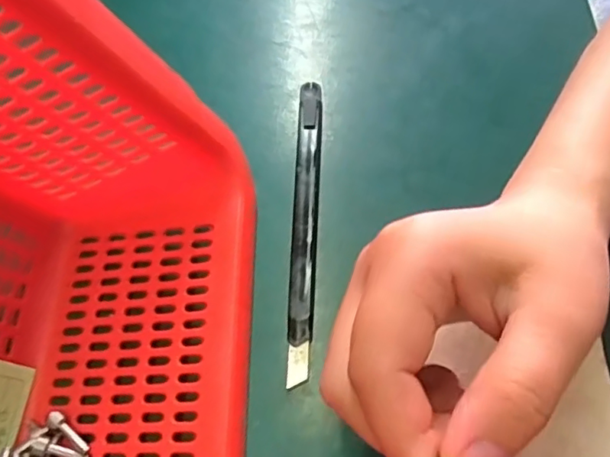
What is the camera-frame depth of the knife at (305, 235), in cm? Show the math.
Opposite edges: (313, 81), (297, 386)
Actual size parallel to the image plane ≈ 14.9 cm
Size in the image = √((313 - 297)² + (386 - 81)²) = 305 px
Focal length ≈ 560 px
Depth = focal length × actual size / size in the image = 560 × 14.9 / 305 = 27.4 cm
